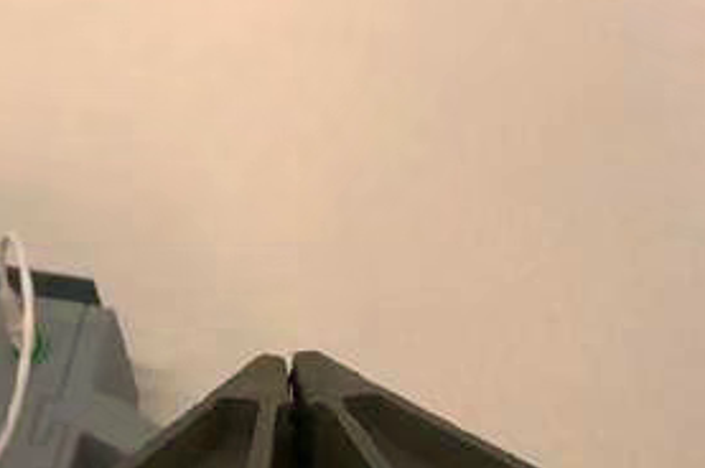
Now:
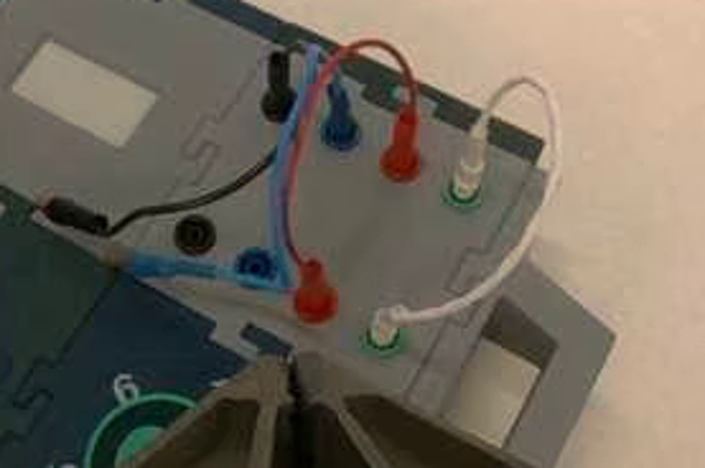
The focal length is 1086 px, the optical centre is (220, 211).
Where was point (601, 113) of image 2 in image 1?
[183, 235]
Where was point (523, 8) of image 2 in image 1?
[94, 163]
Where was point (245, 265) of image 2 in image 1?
out of view
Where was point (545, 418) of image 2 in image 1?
out of view
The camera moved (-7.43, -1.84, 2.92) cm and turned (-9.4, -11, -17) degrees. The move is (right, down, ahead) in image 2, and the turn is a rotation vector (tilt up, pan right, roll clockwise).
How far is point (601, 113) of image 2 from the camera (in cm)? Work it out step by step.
In image 1: (183, 235)
Lens distortion: small
Without the rotation = (183, 235) rotated by (9.4, 11, 17) degrees = (412, 76)
Shift in x = 412 - 601 = -189 px
Pixels from centre = 412 - 220 = 192 px
Depth = (focal length · move right - pixels from centre · move ahead) / shift = (1086 · (-7.43) - 192 · 2.92) / (-189) = (-8068.98 - 560.64) / (-189) = -8629.62 / (-189) = 45.7 cm
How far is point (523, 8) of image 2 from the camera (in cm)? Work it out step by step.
In image 1: (94, 163)
Lens distortion: small
Without the rotation = (94, 163) rotated by (9.4, 11, 17) degrees = (347, -21)
Shift in x = 347 - 523 = -176 px
Pixels from centre = 347 - 220 = 127 px
Depth = (focal length · move right - pixels from centre · move ahead) / shift = (1086 · (-7.43) - 127 · 2.92) / (-176) = (-8068.98 - 370.84) / (-176) = -8439.82 / (-176) = 48.0 cm
